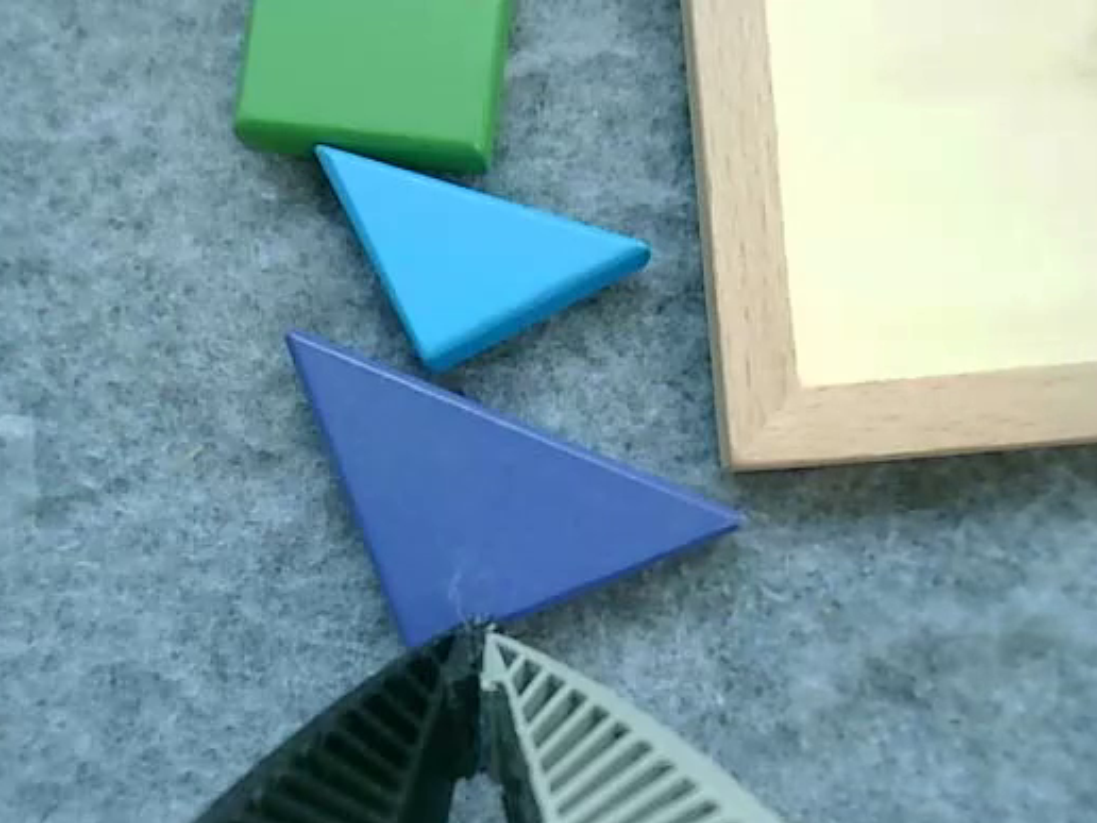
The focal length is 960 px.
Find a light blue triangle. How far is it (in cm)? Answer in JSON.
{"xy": [470, 266], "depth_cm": 12.7}
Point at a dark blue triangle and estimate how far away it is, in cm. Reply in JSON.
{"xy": [494, 500], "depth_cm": 12.4}
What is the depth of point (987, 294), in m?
0.128
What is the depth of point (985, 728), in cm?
12.7
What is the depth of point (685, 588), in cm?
13.0
